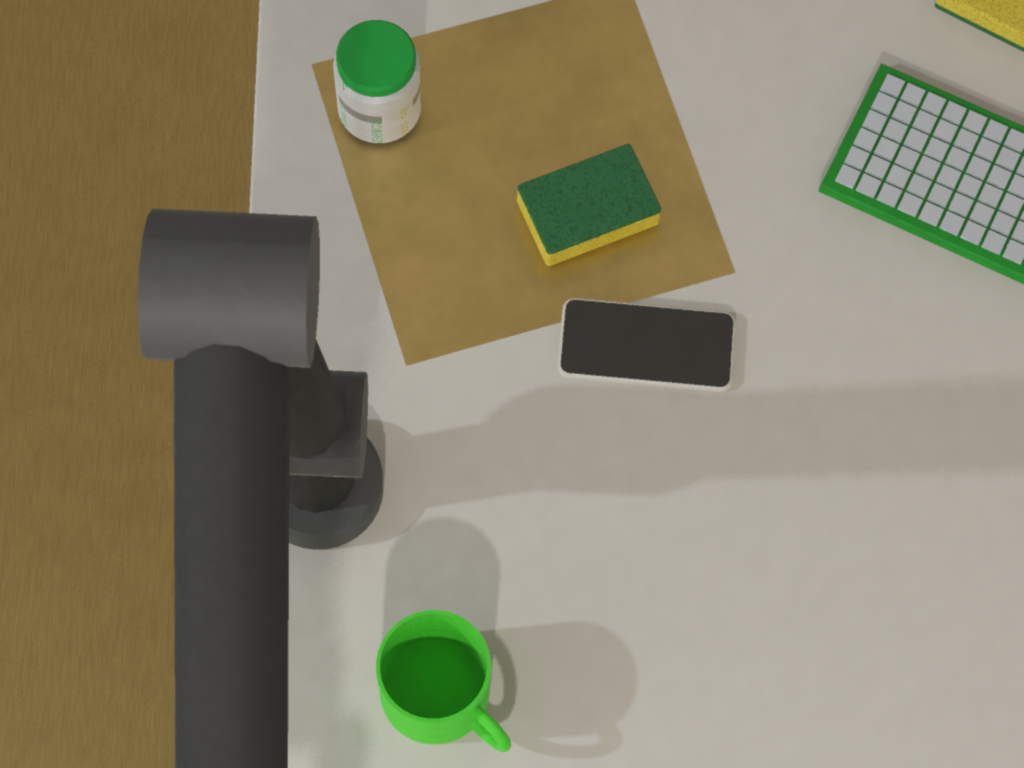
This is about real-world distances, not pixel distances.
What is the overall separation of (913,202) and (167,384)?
3.422 feet

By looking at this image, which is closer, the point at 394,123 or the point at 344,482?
the point at 344,482

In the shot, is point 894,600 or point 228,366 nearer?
point 228,366

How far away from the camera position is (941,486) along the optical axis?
1.894 meters

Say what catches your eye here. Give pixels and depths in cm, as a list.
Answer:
- mug (437, 680): 182.8 cm
- sponge (588, 204): 193.8 cm

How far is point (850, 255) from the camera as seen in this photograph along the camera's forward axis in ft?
6.434

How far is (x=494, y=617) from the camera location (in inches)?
72.83

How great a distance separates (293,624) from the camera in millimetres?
1845

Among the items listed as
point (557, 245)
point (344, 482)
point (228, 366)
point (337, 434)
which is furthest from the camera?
point (557, 245)

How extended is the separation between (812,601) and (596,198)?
37.5cm

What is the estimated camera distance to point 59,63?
2826mm

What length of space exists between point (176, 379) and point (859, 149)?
91.6cm

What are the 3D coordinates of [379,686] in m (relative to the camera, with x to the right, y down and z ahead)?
(-0.099, 0.225, 1.747)

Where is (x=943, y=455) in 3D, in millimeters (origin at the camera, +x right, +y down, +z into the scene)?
(350, 58, 1903)

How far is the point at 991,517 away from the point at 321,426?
599mm

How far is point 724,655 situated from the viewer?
6.047 feet

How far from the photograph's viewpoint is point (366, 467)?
1853 millimetres

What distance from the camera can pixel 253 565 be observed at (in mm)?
1217
